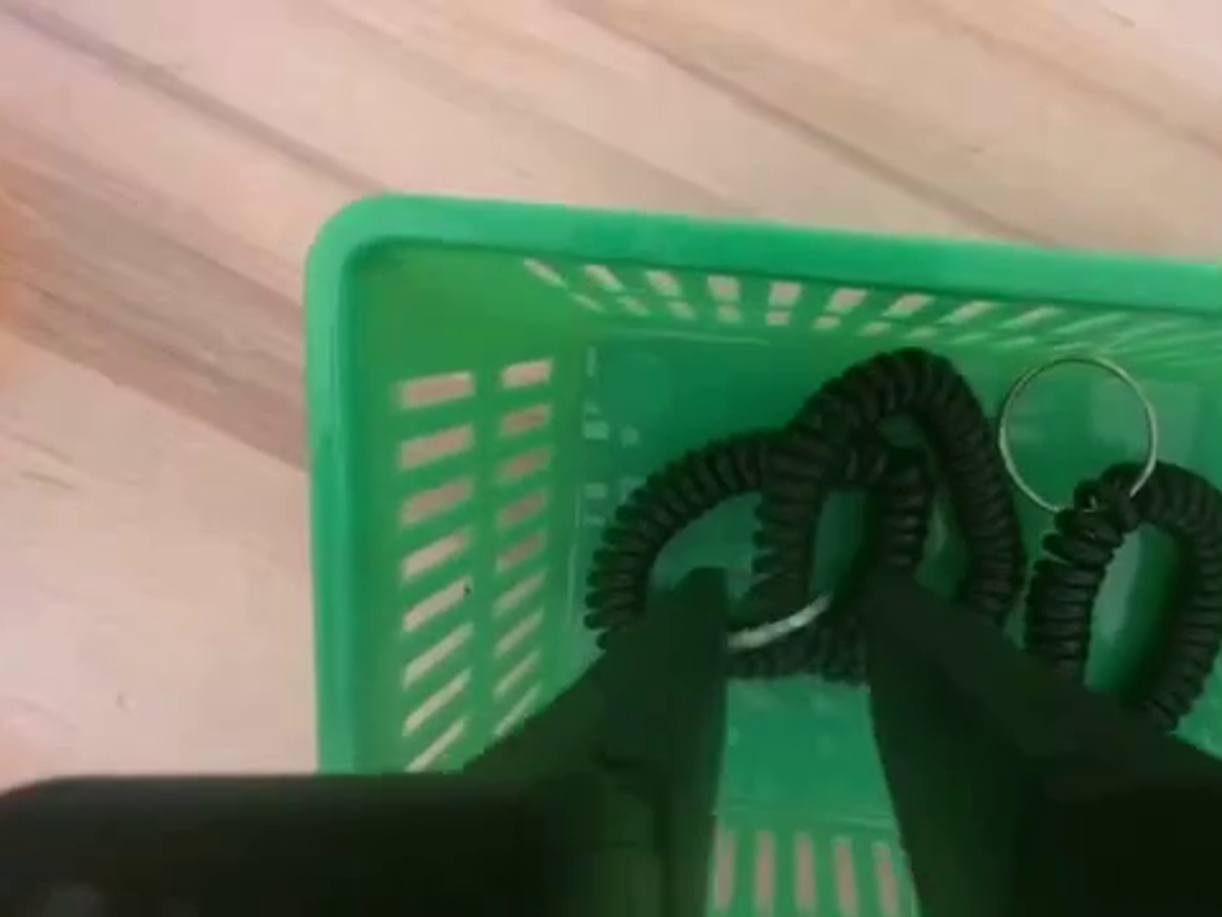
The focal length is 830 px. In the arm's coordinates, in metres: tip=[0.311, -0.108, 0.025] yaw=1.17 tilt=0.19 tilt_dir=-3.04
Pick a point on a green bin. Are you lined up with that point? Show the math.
Green bin: at (426, 513)
Spot straight below the gripper: (797, 565)
Gap right in the image ≈ -0.046 m
Gap up in the image ≈ 0.013 m
Image right, in the arm's axes = (cos(yaw), sin(yaw)) = (cos(1.17), sin(1.17)) = (0.390, 0.921)
Image up, in the arm's axes = (-sin(yaw), cos(yaw)) = (-0.921, 0.390)
Move = gap right × image right + gap up × image up = -0.046 × (0.390, 0.921) + 0.013 × (-0.921, 0.390) = (-0.030, -0.037) m
Goal = tip + move = (0.311, -0.108) + (-0.030, -0.037) = (0.281, -0.145) m
Length of the move = √((-0.030)² + (-0.037)²) = 0.048 m
Lined up (within 0.02 m)? 0.048 ≥ 0.02, so no
